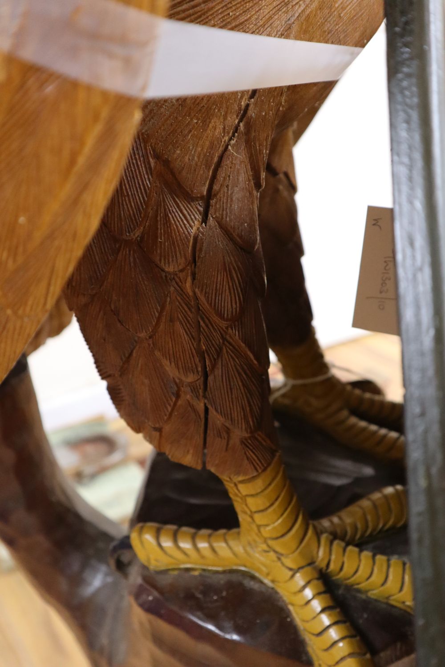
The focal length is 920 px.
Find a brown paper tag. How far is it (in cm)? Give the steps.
Pixel: (378, 275)
Endpoints: (376, 330), (379, 207)
Size in the image = √((379 − 376)² + (330 − 207)²) = 123 px
Actual size ≈ 8.5 cm
Distance from the camera = focal length × actual size ÷ size in the image = 920 × 8.5 ÷ 123 = 63.6 cm
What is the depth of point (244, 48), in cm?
51.2
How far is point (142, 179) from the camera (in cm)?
57.1
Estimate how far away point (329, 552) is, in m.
0.701
